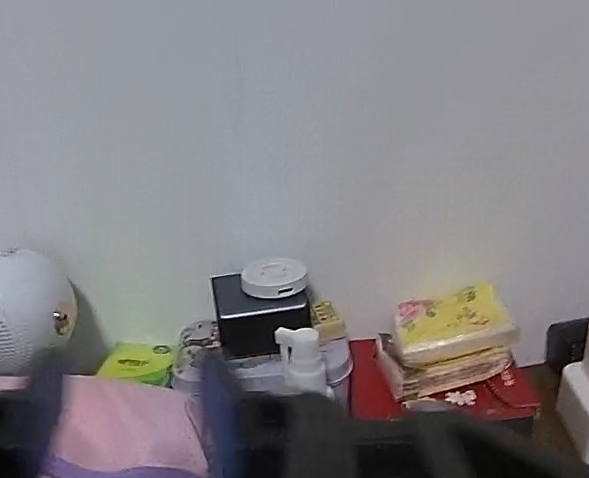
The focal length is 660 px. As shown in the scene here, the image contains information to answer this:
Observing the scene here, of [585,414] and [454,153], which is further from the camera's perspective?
[454,153]

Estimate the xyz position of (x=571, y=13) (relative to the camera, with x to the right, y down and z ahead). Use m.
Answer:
(0.183, -0.136, 0.377)

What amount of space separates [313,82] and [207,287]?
149 millimetres

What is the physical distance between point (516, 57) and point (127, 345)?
321 mm

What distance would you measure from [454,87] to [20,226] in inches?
11.66

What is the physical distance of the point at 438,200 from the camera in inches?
16.35

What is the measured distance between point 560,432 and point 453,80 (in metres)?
0.225

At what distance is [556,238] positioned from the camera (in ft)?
1.395

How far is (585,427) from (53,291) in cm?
33.2

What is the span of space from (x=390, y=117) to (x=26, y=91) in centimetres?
23.0

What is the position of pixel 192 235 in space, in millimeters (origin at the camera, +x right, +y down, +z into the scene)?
(-66, -2, 420)

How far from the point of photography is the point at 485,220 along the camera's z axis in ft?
1.379

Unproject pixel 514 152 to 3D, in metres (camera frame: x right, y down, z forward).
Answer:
(0.143, -0.053, 0.406)

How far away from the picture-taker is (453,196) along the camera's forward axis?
0.414 metres

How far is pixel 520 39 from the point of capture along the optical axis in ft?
1.254

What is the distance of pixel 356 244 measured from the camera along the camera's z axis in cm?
42.3

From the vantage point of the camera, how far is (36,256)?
393 mm

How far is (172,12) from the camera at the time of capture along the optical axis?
0.373 meters

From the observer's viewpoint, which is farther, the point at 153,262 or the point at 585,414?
the point at 153,262

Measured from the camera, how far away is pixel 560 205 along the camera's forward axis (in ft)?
1.372
